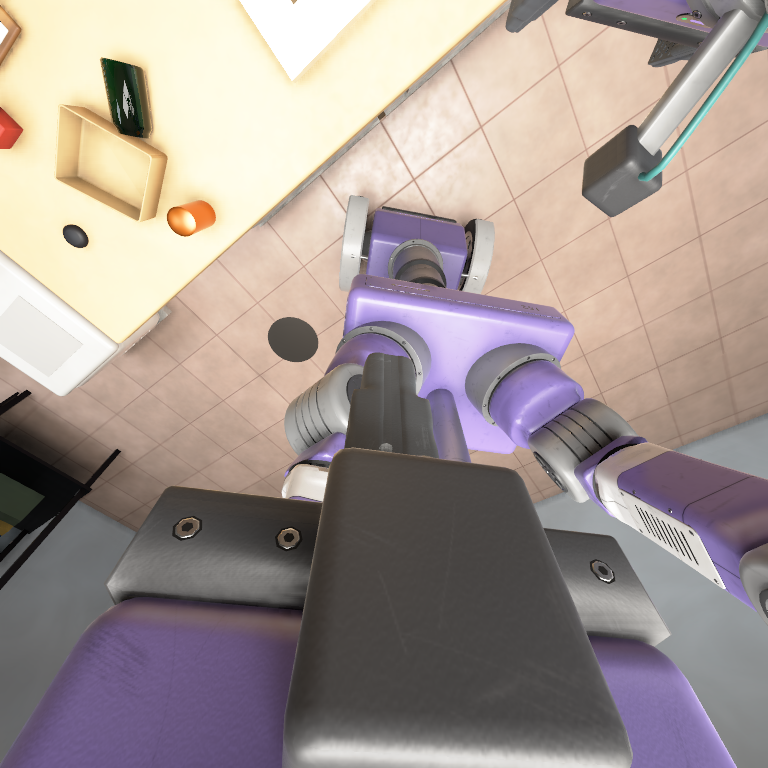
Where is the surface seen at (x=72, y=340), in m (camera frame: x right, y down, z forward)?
(-1.195, -0.167, 1.363)

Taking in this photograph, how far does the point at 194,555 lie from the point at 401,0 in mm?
760

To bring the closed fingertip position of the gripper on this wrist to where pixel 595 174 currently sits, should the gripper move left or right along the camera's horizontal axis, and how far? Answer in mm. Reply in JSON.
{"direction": "right", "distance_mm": 96}

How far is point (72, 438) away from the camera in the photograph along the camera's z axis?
7.301ft

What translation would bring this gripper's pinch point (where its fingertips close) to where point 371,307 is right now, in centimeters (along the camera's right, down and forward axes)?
(-2.0, -11.8, 39.8)

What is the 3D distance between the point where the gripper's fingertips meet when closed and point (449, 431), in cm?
40.5

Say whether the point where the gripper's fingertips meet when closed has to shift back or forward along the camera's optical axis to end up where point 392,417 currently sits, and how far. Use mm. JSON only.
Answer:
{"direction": "back", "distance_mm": 43}

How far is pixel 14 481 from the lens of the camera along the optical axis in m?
1.95

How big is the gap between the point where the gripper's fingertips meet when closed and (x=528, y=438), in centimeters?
43.1

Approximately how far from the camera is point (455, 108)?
51.52 inches

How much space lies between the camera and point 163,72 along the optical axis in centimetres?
57.3

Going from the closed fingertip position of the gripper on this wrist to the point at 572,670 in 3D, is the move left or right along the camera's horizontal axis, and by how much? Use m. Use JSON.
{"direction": "right", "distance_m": 0.018}

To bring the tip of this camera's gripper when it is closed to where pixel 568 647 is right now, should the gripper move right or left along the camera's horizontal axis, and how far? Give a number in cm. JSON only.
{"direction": "right", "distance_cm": 1.9}

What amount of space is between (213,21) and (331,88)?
0.19 m

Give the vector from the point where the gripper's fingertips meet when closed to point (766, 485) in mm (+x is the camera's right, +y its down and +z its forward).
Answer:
(277, 75, 99)

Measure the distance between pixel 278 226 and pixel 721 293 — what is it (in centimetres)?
208.1

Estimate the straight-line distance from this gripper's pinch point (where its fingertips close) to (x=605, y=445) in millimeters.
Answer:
414

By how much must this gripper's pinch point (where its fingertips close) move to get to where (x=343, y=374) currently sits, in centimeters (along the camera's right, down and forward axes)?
(-5.0, -1.0, 27.6)

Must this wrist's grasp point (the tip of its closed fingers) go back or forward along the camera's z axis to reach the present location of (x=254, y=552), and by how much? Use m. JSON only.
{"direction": "back", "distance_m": 0.097}

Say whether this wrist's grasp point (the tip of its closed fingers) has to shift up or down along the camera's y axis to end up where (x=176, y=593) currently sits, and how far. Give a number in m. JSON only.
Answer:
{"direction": "down", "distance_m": 0.034}
